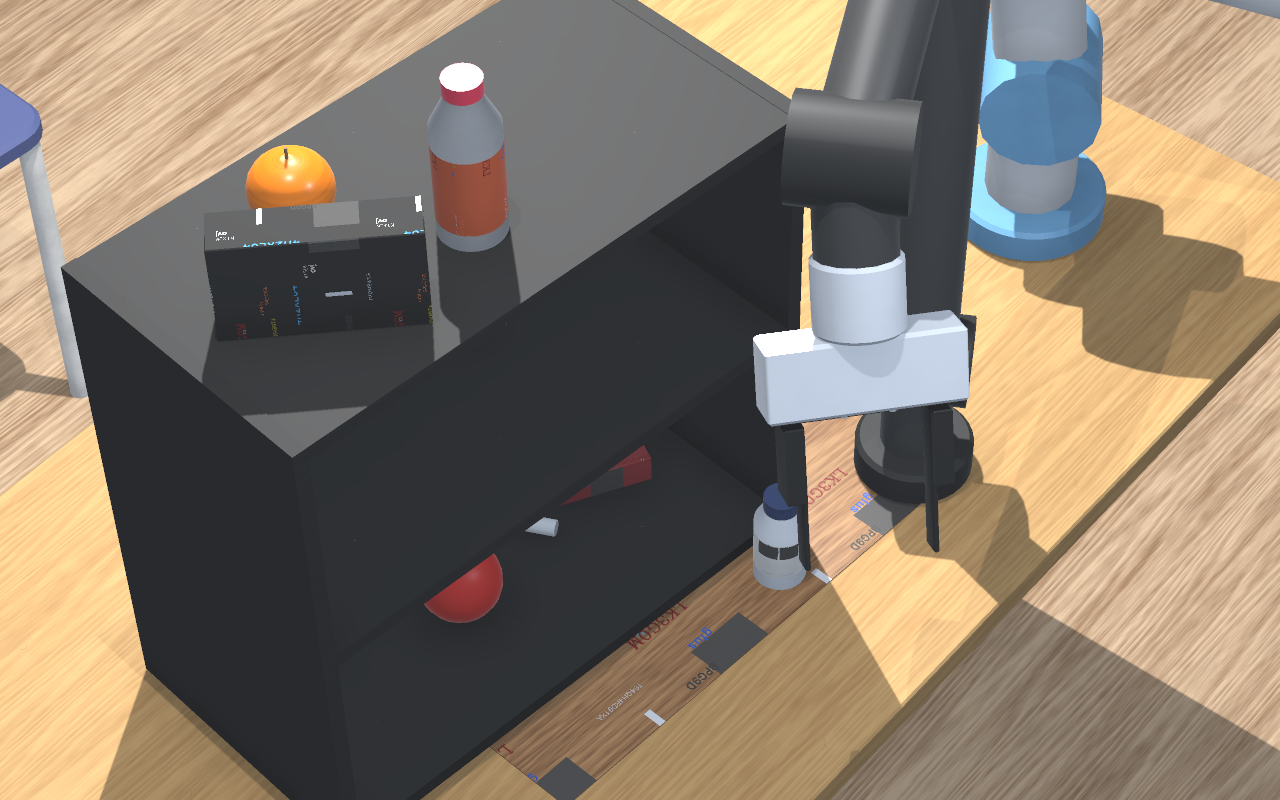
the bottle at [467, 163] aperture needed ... 0.05m
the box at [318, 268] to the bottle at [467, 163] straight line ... 0.13m
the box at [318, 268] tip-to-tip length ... 0.15m
